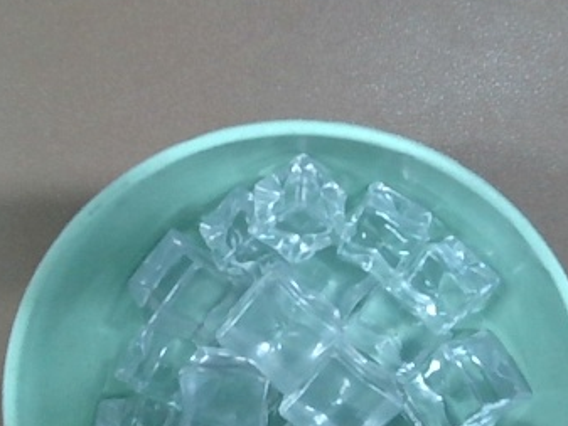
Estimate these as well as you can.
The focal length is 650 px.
Of the pale green bowl at pixel <58, 332> and point <487, 142>, the more remote from the camera is point <487, 142>.
The ice at pixel <310, 351> is at a depth of 0.172 m.
Point <506, 174> is at a depth of 0.188 m.
Point <366, 49> is at a depth of 0.189 m.
